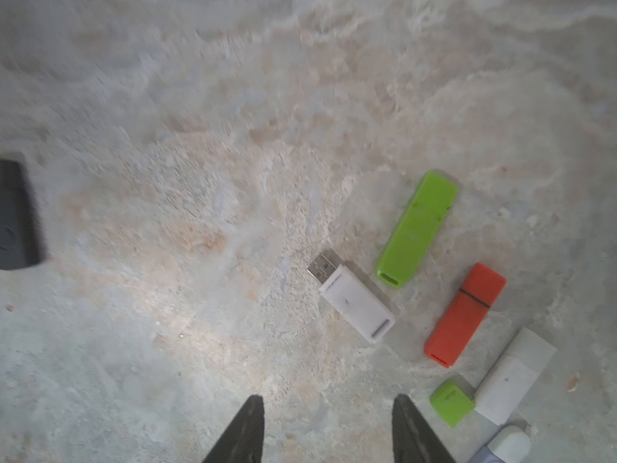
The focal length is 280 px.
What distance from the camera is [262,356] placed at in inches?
6.37

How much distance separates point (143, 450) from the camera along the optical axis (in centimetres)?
17.1

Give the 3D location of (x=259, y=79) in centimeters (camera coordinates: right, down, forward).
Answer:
(-2.5, -7.4, 15.4)

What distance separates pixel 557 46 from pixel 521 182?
66mm

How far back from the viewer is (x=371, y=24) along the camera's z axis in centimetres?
14.8

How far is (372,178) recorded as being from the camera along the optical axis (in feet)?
0.497

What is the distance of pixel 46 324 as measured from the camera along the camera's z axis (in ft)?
0.562

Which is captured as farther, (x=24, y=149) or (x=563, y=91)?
(x=24, y=149)

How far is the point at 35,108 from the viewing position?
16.5cm

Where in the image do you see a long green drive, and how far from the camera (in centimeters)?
(416, 229), 14.2 centimeters

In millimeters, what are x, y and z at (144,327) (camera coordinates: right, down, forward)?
(-96, 53, 167)

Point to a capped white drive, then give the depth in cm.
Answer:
(513, 377), 14.3 cm

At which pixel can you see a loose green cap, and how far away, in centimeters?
(452,403), 14.6 centimeters

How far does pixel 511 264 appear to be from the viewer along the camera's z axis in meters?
0.148

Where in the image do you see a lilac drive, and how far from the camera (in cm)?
(499, 453), 14.5 cm

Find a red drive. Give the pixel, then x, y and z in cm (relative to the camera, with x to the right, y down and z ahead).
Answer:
(464,314), at (8.6, 4.3, 14.4)

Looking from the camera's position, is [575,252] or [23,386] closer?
[575,252]

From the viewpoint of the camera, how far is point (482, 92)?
145 millimetres

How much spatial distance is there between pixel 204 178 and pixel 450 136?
0.136 metres

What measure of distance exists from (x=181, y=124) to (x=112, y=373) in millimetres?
142

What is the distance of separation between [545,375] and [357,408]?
0.371ft
